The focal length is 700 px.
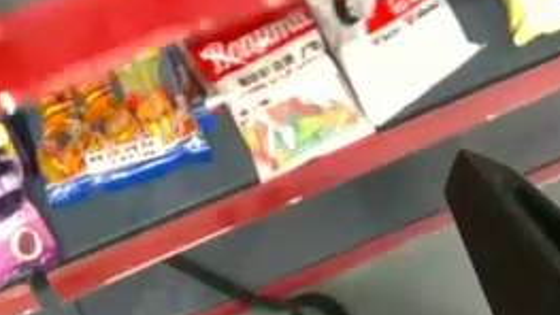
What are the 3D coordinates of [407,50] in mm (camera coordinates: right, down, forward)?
(120, -104, 742)

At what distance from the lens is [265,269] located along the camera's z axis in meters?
1.085

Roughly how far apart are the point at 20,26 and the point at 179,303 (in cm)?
82.0

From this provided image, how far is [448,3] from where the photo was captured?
80.0cm

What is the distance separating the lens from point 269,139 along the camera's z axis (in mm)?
700

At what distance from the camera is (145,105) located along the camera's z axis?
0.670m

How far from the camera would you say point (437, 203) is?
117.5cm

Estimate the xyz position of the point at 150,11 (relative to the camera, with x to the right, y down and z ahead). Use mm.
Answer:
(-55, -60, 291)

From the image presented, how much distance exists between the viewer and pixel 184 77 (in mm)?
700

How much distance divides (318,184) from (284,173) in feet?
0.164

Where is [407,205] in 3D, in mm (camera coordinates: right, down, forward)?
(190, 78, 1159)

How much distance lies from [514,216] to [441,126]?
683mm

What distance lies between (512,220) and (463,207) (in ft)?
0.058

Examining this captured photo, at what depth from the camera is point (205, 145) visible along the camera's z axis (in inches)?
26.50

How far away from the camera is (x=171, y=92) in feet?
2.241

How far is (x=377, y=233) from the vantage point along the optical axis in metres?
1.137
